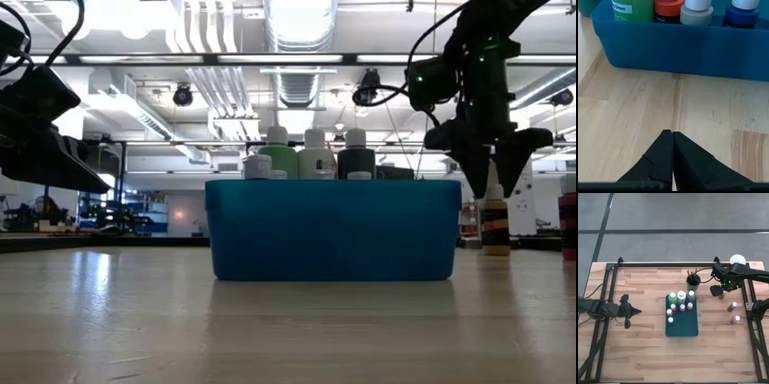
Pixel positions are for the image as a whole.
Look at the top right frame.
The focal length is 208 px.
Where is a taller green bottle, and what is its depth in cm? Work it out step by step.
Position in the image: (630, 2)
Edge pixels: (612, 4), (653, 4)
Span in the image = 653 - 612 = 41 px
Physical span ~ 4.5 cm
Depth = focal length * physical span / span in the image = 208 * 4.5 / 41 = 22.8 cm
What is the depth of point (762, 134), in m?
0.200
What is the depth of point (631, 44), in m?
0.237
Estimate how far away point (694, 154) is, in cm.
7.8
